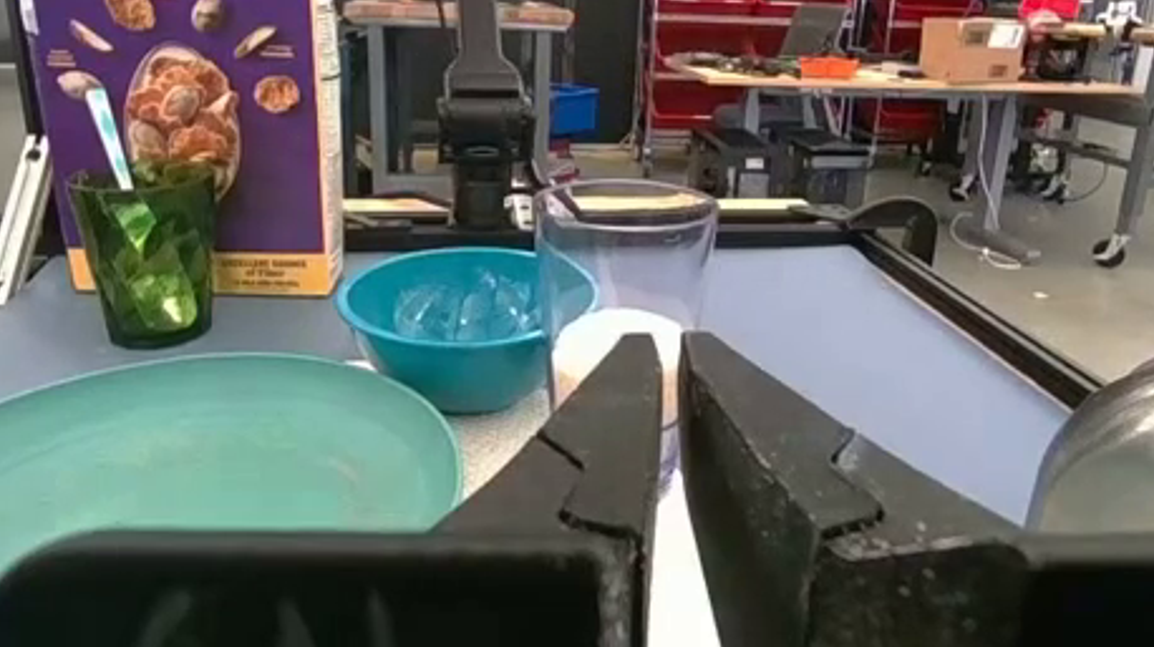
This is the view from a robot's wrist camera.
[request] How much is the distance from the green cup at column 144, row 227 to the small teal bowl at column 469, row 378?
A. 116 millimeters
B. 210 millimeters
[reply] B
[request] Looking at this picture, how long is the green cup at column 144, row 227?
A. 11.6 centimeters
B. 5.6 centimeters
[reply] A
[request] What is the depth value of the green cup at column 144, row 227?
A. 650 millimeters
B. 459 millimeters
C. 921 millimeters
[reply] B
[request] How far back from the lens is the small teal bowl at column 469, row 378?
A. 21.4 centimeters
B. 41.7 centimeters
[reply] B
